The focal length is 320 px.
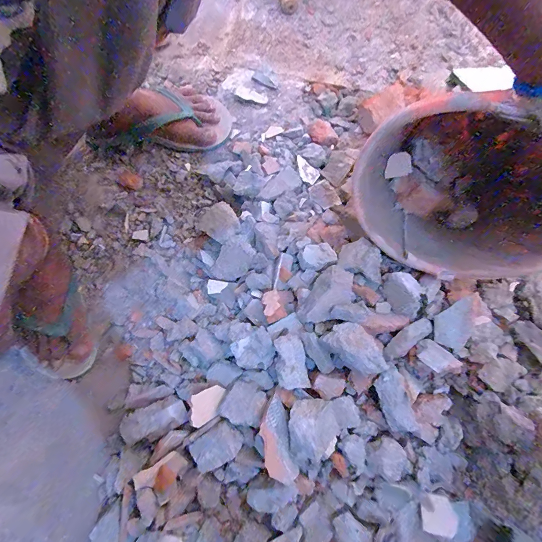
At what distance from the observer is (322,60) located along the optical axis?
0.628 m

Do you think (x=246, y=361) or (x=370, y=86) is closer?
(x=246, y=361)

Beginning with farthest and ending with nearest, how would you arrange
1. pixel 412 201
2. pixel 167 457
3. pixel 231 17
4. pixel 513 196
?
pixel 231 17 → pixel 412 201 → pixel 167 457 → pixel 513 196

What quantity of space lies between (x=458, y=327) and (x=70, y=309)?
564 millimetres

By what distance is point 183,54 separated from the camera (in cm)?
62.8

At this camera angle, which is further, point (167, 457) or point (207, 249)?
point (207, 249)

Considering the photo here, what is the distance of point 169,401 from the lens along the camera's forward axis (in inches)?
18.36

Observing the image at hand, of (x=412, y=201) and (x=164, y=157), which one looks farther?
(x=164, y=157)

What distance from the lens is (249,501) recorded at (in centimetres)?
42.8

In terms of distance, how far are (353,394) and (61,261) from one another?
0.497 metres

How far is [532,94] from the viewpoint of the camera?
289mm

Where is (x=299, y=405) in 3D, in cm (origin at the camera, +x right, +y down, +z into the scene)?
(3.7, 17.5, 41.8)

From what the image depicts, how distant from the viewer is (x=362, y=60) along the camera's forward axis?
62.0 centimetres

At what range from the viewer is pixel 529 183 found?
36.2cm

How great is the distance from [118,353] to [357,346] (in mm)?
357

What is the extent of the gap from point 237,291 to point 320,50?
507 mm

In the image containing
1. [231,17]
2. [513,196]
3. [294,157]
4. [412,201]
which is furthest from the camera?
[231,17]

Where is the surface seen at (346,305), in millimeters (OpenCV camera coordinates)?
(105, 48, 446)

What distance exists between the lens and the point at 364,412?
1.450ft

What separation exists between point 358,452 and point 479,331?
223mm

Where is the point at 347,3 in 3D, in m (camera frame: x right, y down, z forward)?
(0.155, -0.545, 0.656)

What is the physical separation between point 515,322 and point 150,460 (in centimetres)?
51.9

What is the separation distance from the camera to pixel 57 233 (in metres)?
0.525
